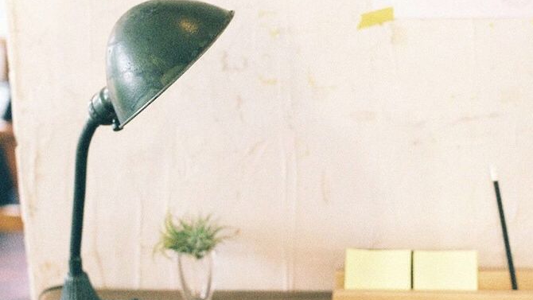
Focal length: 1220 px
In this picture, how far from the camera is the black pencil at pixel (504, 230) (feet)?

4.7ft

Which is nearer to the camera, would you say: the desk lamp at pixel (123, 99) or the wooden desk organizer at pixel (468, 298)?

the desk lamp

